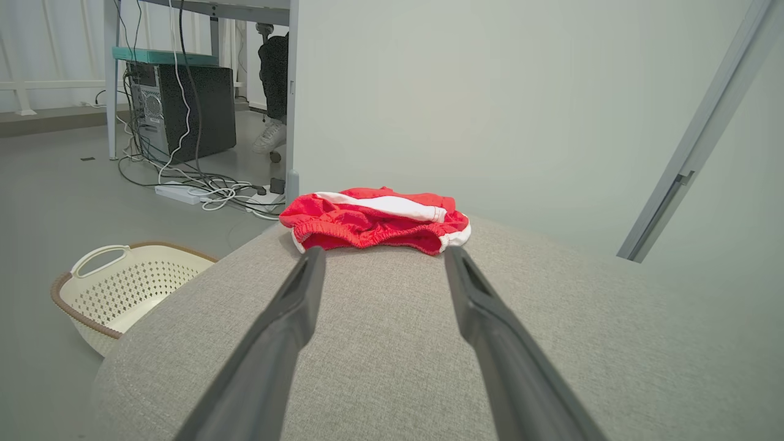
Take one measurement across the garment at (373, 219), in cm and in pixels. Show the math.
True size: about 25.9 cm
Edges: (279, 218), (468, 222)
Size in the image = sqrt((468 - 279)^2 + (222 - 218)^2) = 189 px
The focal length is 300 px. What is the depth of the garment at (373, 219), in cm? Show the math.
Distance from the camera = focal length * true size / size in the image = 300 * 25.9 / 189 = 41.1 cm
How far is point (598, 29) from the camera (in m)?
0.629
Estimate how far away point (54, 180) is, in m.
1.318
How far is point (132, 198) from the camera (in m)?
1.290
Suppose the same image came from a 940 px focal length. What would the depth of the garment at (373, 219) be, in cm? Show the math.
Distance from the camera = focal length * true size / size in the image = 940 * 25.9 / 189 = 128.8 cm
